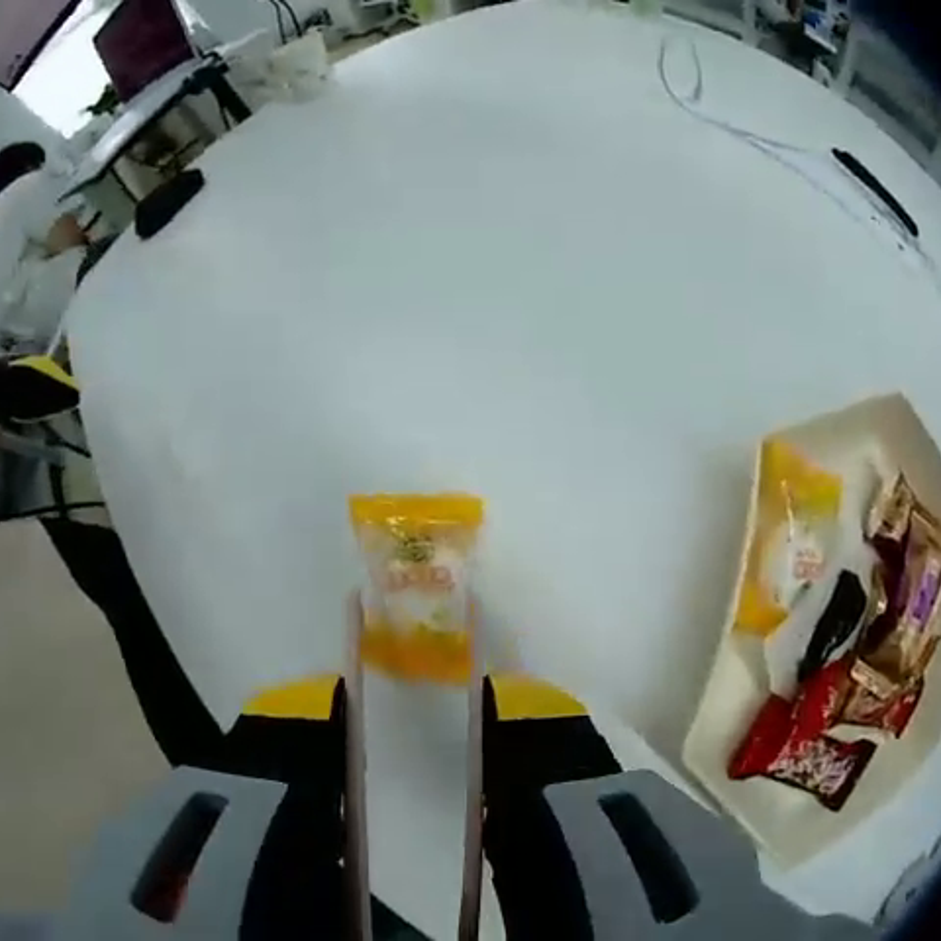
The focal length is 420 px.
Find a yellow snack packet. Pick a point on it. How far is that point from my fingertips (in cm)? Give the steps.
Where the fingertips would meet: pixel (448, 655), depth: about 12.8 cm
Yellow snack packet: pixel (418, 538), depth: about 16.0 cm
Ahead = object depth - fingertip depth = 16.0 - 12.8 = 3.2 cm
Right of the fingertips: about -1.0 cm
Down from the fingertips: about -3.5 cm
Total distance = sqrt(ahead^2 + right^2 + down^2) = sqrt(3.2^2 + (-1.0)^2 + (-3.5)^2) = 4.8 cm
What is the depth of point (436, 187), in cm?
21.9
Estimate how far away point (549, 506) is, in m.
0.16
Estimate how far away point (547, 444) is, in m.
0.17
